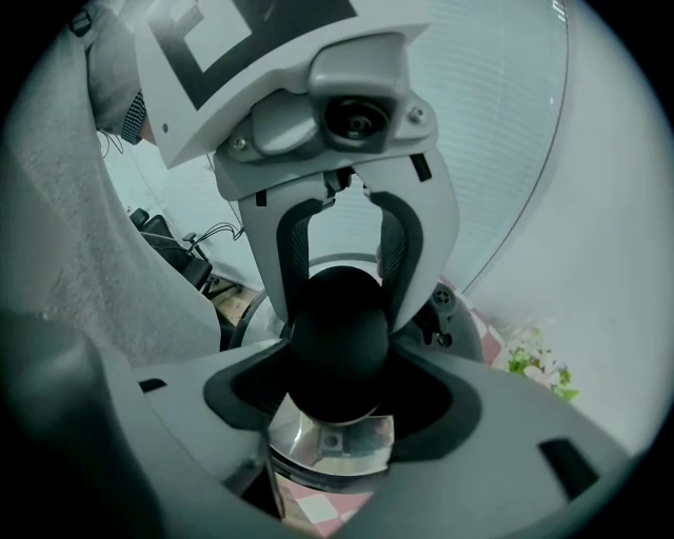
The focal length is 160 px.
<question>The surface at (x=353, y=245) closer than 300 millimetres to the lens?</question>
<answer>No.</answer>
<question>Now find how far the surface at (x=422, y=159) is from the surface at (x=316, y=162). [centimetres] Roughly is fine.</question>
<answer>About 5 centimetres.</answer>
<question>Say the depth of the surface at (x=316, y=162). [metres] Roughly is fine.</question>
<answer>About 0.07 metres from the camera.</answer>
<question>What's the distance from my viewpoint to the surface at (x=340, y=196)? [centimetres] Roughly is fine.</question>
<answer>Around 46 centimetres.</answer>
